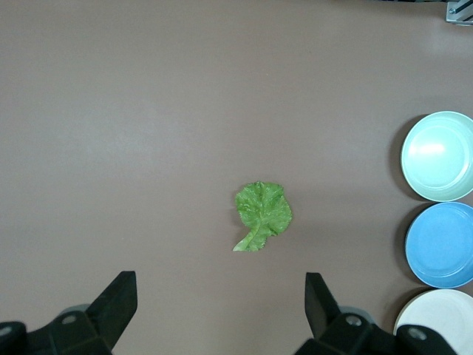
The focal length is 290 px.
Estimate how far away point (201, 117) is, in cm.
61.4
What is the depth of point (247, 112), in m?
0.619
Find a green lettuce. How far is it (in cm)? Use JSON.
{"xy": [261, 213], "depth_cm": 61.8}
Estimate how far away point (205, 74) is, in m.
0.609
